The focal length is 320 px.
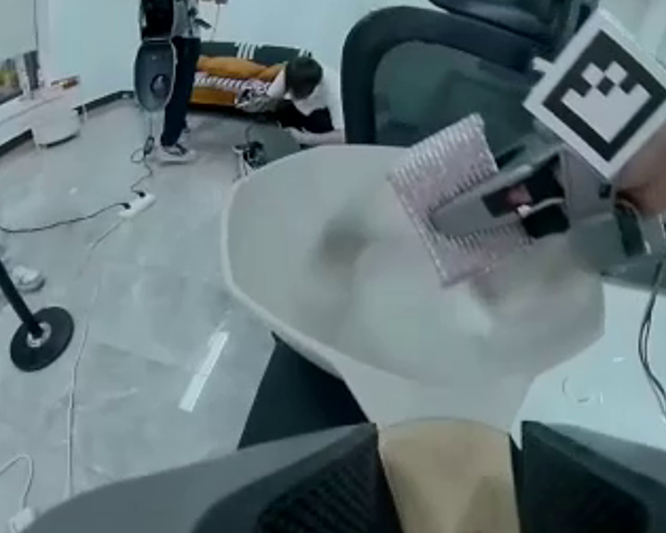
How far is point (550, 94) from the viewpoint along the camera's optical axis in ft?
0.427

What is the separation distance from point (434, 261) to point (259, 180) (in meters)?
0.167

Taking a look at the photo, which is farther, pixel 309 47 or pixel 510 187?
pixel 309 47

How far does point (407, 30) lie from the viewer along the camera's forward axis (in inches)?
12.23

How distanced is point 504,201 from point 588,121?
82mm

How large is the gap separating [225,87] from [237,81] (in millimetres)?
128

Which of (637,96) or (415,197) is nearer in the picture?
(637,96)

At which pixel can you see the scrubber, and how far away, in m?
(434, 174), 0.245 m

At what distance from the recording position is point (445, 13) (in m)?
0.297

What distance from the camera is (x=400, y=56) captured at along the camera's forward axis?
33.6cm

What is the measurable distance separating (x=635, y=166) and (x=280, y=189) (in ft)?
0.931

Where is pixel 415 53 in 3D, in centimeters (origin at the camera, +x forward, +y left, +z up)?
(33.5, -8.2, 25.7)

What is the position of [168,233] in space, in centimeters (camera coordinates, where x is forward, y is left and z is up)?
(168.1, 85.2, 16.3)

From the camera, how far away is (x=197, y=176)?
214.7 cm

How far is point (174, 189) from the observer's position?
2.016 m

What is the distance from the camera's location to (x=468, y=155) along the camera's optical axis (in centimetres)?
22.8

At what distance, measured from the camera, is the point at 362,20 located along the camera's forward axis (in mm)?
315

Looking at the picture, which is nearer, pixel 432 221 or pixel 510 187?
pixel 510 187
